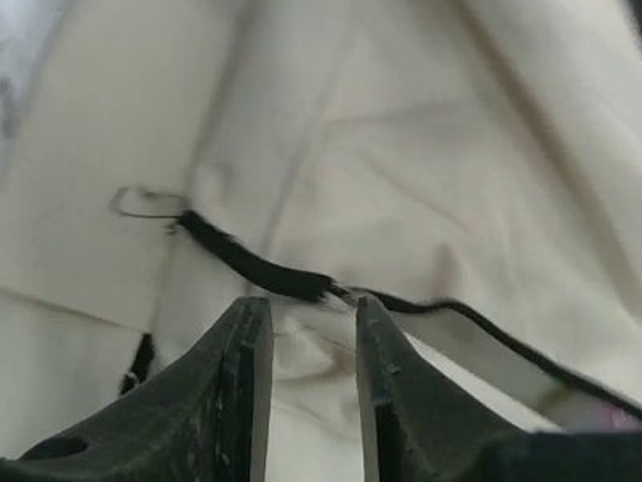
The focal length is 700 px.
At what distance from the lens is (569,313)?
0.701 feet

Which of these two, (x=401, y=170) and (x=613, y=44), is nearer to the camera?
(x=401, y=170)

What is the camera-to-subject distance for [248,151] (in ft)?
0.710

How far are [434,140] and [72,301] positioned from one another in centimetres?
12.0

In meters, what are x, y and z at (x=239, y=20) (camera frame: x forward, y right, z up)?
(0.215, -0.025, 0.069)

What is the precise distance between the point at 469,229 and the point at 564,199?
3.1 centimetres

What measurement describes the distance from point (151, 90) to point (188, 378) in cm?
13.5

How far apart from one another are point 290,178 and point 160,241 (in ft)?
0.145

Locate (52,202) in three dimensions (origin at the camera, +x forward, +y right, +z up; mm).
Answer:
(202, -78, 11)

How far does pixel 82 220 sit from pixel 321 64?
0.282ft

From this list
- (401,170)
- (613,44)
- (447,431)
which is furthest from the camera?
(613,44)

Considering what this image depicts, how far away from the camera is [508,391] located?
218 mm

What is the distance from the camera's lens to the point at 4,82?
0.229 m

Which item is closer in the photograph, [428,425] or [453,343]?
[428,425]

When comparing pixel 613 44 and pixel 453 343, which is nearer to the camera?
pixel 453 343

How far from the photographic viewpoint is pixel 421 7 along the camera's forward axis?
219 mm

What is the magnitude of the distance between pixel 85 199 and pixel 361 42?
97mm

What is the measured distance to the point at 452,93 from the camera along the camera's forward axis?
0.221 metres

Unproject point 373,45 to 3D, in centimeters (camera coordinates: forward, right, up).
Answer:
(21.8, 1.7, 6.2)

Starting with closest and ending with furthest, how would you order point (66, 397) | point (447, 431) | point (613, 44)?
point (447, 431) → point (66, 397) → point (613, 44)

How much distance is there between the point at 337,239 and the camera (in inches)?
8.57

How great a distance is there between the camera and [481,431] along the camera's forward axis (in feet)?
0.250

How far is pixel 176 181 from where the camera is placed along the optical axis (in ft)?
0.706
